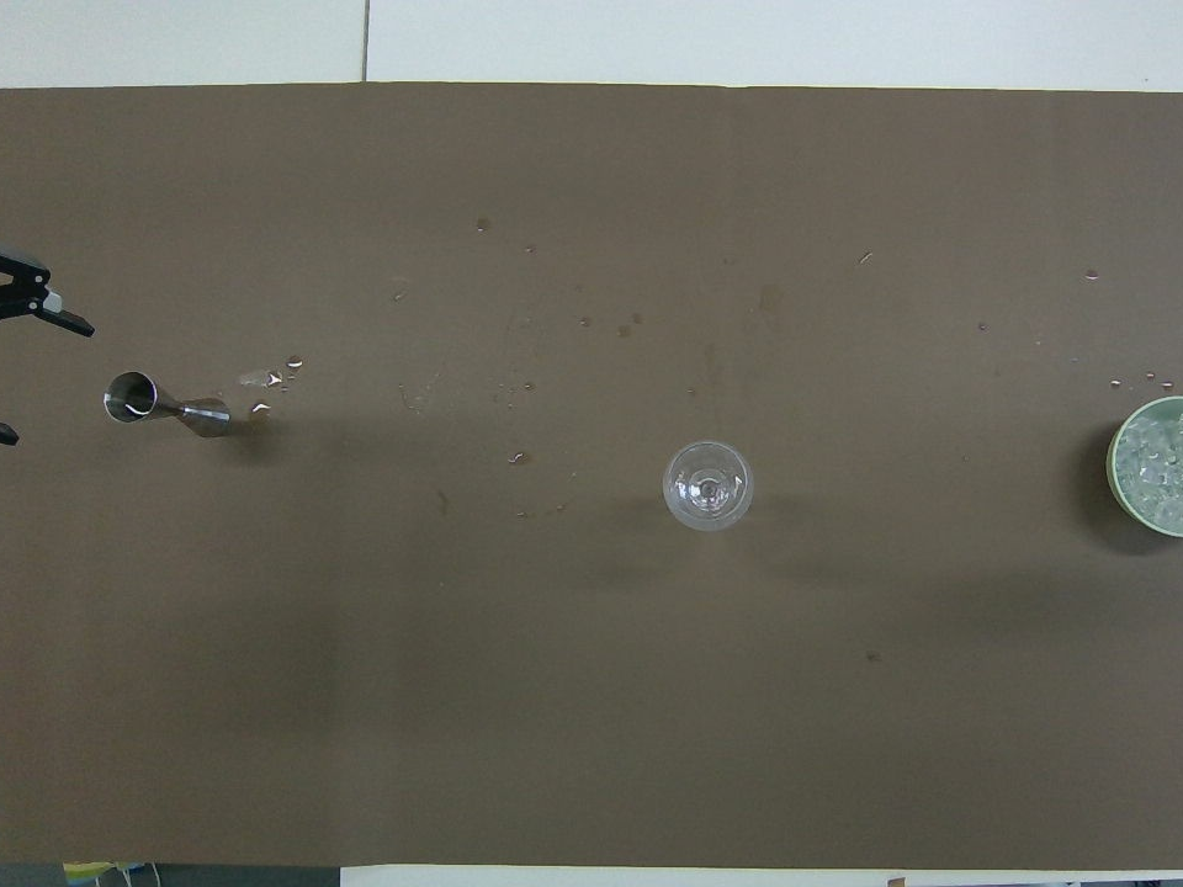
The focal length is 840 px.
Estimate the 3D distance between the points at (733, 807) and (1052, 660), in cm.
34.6
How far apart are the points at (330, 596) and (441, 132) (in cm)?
49.3
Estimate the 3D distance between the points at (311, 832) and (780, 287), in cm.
70.6
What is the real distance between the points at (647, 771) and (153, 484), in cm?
57.3
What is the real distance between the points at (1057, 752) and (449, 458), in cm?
66.7
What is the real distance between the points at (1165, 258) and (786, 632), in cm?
55.3
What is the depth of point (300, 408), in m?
0.855
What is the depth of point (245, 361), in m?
0.870
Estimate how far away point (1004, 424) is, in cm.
85.6
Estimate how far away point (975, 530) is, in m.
0.847
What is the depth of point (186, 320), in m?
0.876
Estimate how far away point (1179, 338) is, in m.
0.872
